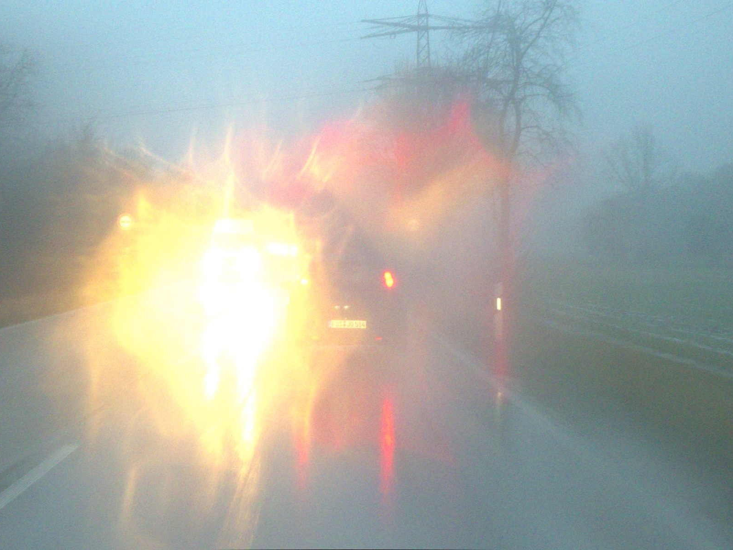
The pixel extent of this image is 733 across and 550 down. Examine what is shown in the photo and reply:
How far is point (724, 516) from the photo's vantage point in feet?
30.0

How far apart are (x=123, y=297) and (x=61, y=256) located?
2656 mm

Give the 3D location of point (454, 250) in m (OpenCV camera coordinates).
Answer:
(3.23, -0.90, 57.60)

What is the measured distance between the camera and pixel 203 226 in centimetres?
5756

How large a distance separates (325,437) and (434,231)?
3731 cm

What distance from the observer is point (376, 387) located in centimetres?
2028

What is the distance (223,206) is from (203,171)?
1477 mm

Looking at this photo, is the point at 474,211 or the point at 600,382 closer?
the point at 600,382

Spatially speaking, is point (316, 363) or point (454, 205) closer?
point (316, 363)

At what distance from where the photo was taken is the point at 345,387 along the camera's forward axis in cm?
2024

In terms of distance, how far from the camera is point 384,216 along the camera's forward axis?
57.4 meters

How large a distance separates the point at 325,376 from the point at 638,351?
4.04 meters

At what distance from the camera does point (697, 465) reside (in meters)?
10.7

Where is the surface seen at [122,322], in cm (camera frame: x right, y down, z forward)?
(-889, 173, 5706)

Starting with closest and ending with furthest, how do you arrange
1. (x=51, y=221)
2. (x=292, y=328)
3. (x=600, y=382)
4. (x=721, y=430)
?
(x=721, y=430), (x=600, y=382), (x=292, y=328), (x=51, y=221)

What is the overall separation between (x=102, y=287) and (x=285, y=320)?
37.6m

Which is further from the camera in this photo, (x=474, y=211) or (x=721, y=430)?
(x=474, y=211)

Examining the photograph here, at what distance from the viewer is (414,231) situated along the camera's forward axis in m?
57.4

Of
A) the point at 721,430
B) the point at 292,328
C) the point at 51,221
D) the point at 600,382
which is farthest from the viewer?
the point at 51,221

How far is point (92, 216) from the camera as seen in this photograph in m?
57.0

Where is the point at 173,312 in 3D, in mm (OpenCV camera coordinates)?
(-7064, 1374, 57496)

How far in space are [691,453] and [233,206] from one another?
46.8 m

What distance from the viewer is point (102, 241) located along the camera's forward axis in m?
57.1
